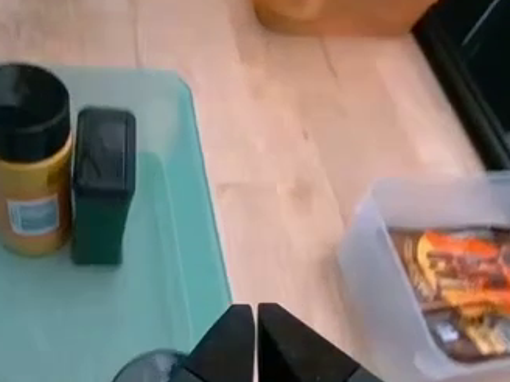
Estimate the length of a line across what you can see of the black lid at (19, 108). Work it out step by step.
Actual size ≈ 4.7 cm
Opposite edges: (19, 64), (19, 162)
Apparent size = 162 − 64 = 98 px
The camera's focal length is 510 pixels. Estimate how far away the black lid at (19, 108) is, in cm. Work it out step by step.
Depth = focal length × actual size ÷ apparent size = 510 × 4.7 ÷ 98 = 24.5 cm
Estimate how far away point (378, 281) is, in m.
0.308
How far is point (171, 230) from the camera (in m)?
0.338
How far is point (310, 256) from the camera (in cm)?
35.5
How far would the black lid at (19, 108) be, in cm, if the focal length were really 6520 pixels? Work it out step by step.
Depth = focal length × actual size ÷ apparent size = 6520 × 4.7 ÷ 98 = 312.7 cm
